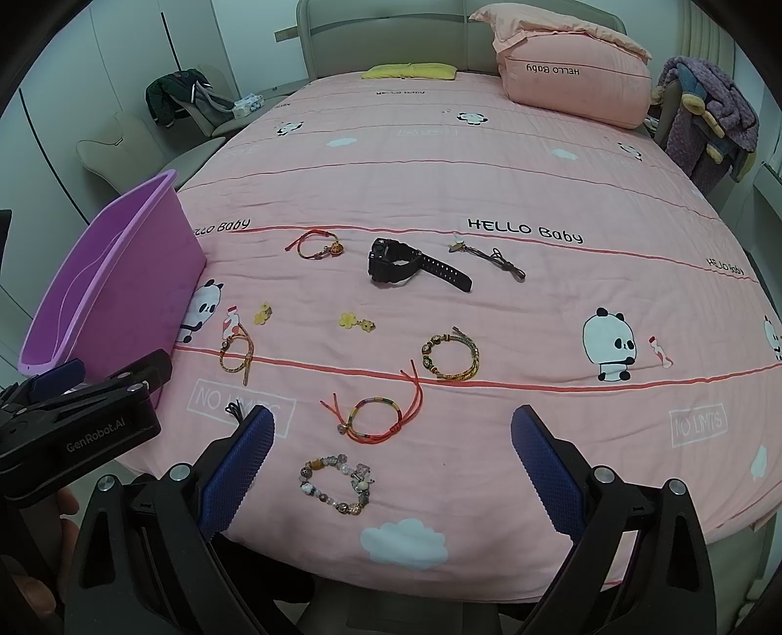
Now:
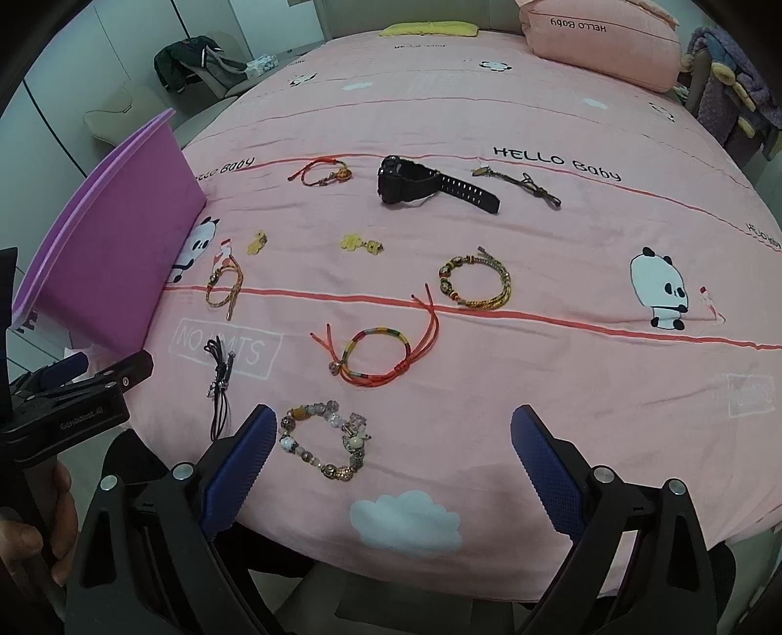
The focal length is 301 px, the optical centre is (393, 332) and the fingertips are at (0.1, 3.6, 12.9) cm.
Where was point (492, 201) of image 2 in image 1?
[466, 280]
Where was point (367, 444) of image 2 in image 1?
[372, 486]
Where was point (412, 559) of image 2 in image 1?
[412, 570]
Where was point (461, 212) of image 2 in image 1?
[439, 291]
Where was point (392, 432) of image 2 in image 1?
[390, 477]
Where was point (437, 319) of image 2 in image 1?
[421, 390]
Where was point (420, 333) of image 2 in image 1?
[408, 401]
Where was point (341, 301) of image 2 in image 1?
[343, 374]
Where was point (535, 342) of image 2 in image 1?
[498, 404]
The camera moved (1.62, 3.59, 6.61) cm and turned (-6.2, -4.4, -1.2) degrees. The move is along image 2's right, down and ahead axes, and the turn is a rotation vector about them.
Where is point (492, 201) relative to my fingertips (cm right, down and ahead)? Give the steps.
Match in image 1: (466, 280)
Lens distortion: too large to triangulate
Estimated depth ~ 27.4 cm
Right of the camera ~ 10.2 cm
Down from the camera ~ -13.5 cm
Offset = (right, down, depth) - fingertips = (10.2, -13.5, 27.4) - (0.1, 3.6, 12.9) = (10.1, -17.1, 14.5) cm
Is that point where the fingertips would close? no
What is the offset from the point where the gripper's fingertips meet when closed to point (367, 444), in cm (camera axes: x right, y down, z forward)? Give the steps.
Match in image 1: (372, 486)
Lens distortion: too large to triangulate
Estimated depth ~ 20.5 cm
Right of the camera ~ -1.8 cm
Down from the camera ~ 8.0 cm
Offset = (right, down, depth) - fingertips = (-1.8, 8.0, 20.5) - (0.1, 3.6, 12.9) = (-1.9, 4.4, 7.6) cm
Is that point where the fingertips would close? no
